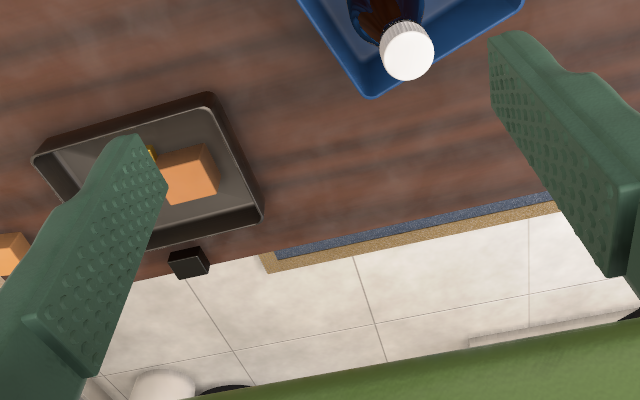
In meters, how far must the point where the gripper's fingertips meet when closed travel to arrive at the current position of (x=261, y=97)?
0.31

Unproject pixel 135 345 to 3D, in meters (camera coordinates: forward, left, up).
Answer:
(1.944, 0.751, -0.592)

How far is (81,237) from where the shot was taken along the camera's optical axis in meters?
0.11

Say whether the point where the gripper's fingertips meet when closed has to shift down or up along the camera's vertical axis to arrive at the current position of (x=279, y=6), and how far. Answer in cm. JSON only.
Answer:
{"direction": "up", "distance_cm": 13.4}

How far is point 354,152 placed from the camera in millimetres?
479

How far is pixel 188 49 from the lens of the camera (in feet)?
1.35

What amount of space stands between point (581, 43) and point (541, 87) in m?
0.38

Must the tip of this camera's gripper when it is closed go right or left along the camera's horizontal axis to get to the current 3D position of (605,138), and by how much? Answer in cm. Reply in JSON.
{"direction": "right", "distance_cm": 5.2}

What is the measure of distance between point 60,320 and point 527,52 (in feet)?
0.40

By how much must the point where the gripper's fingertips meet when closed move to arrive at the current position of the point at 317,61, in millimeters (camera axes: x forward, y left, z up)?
(276, 0, 98)

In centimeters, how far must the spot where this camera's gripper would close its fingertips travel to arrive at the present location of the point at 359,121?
32.0

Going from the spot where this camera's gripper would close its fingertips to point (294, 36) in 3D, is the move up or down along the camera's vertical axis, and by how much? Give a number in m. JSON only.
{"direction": "up", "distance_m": 0.115}

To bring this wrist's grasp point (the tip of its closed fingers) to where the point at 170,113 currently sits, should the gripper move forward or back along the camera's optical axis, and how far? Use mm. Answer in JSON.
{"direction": "forward", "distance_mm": 268}

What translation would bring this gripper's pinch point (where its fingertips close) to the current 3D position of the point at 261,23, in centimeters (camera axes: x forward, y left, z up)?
(25.4, 4.7, 12.3)

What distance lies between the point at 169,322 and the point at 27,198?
146.4cm

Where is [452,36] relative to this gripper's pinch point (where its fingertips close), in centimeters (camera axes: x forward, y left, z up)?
(21.2, -10.1, 9.8)

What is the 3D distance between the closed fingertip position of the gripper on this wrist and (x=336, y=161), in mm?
342

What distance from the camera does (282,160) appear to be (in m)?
0.48

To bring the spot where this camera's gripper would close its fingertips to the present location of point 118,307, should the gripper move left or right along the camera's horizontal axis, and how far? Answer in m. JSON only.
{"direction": "left", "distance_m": 0.047}

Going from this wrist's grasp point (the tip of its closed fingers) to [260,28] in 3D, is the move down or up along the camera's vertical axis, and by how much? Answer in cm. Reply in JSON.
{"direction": "up", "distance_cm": 12.0}
